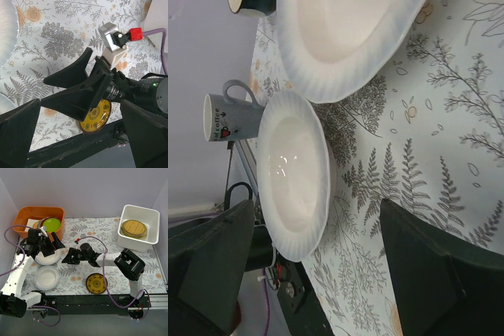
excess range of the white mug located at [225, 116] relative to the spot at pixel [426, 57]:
7.5 inches
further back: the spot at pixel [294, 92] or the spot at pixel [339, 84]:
the spot at pixel [294, 92]
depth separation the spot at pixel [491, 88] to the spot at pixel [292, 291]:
8.4 inches
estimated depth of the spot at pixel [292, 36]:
10.5 inches
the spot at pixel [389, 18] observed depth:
6.4 inches
